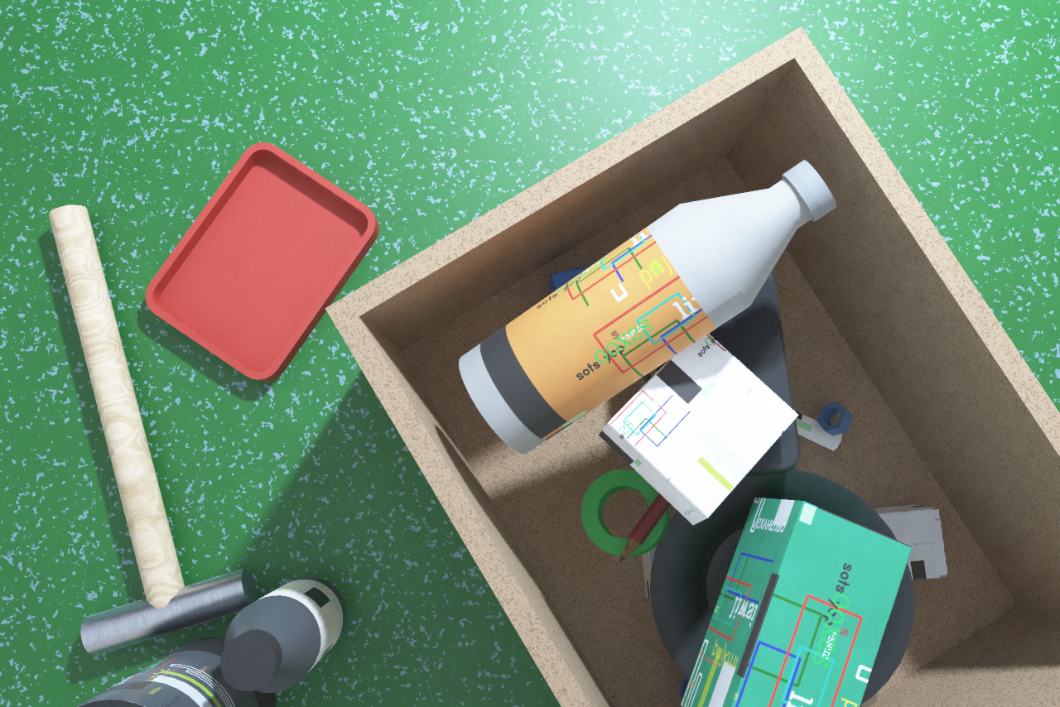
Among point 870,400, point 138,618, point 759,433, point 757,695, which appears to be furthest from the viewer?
point 870,400

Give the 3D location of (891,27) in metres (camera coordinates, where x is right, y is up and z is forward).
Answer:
(0.269, 0.243, 0.671)

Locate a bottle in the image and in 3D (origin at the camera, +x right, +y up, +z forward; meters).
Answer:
(283,635), at (-0.139, -0.159, 0.509)

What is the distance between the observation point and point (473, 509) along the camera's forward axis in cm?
46.4

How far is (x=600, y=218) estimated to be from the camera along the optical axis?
602 mm

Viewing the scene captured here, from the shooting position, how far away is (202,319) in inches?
25.24

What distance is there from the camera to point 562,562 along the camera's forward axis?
2.050 feet

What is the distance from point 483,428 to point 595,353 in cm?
18.7

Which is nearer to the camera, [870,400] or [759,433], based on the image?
[759,433]

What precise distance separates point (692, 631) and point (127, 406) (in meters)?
0.40

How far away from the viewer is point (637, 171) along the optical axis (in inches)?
20.96

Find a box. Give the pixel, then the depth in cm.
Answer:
(698, 427), 48.5 cm

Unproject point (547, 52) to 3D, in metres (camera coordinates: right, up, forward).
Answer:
(0.013, 0.223, 0.667)

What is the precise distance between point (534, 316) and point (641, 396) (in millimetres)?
72

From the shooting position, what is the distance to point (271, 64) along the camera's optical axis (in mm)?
665

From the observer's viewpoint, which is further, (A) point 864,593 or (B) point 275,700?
(B) point 275,700

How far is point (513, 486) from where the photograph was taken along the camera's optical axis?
0.63 meters

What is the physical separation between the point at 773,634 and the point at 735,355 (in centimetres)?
16.5

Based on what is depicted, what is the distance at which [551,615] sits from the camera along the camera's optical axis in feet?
1.79
